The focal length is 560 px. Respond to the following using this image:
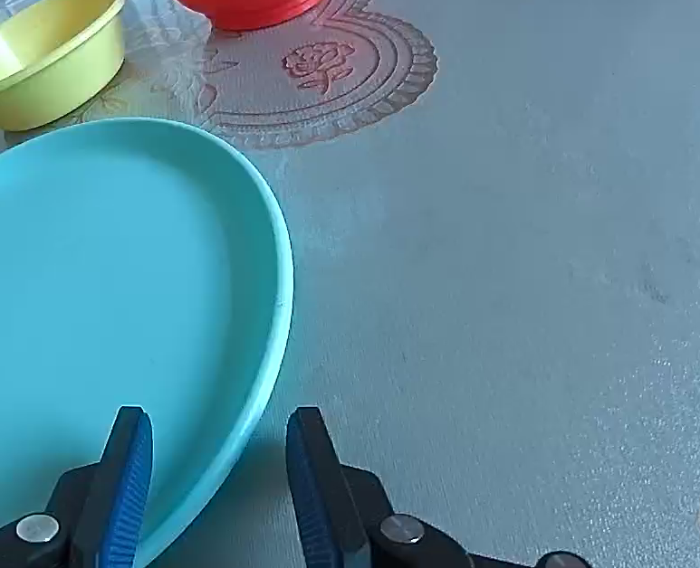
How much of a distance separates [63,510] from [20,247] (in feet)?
0.495

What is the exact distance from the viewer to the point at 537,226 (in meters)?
0.169

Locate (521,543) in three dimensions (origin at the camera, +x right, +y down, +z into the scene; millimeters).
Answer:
(42, 58, 115)

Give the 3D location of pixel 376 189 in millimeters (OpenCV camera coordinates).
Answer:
(9, -32, 189)

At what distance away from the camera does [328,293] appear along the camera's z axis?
16.5 centimetres

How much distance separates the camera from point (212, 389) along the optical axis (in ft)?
0.472

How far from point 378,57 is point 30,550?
234 millimetres

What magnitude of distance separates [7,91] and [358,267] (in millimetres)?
186

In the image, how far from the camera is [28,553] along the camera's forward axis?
0.206ft

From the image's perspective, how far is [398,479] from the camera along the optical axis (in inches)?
5.06

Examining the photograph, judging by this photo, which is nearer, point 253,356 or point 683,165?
point 253,356

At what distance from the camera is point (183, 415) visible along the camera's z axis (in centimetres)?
14.0

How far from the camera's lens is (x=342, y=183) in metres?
0.193

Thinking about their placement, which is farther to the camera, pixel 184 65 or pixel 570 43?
pixel 184 65

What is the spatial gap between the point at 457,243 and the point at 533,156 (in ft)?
0.163

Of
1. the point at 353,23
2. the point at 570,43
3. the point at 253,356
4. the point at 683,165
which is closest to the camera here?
the point at 253,356

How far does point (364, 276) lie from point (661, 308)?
0.300ft

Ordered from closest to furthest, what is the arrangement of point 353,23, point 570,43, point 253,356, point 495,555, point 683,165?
point 495,555
point 253,356
point 683,165
point 570,43
point 353,23

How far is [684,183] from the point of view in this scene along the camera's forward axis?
17.1 centimetres

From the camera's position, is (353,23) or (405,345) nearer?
(405,345)

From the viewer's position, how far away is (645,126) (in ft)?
0.624

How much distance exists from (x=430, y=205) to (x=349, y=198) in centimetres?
2.8

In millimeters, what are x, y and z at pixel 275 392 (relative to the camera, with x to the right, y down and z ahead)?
(-19, 29, 148)
